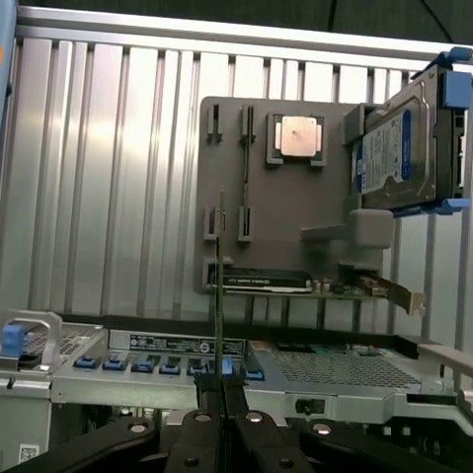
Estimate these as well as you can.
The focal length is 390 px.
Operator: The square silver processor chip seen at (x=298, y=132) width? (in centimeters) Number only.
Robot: 4.9
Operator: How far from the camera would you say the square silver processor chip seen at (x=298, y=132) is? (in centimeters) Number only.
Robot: 41.5
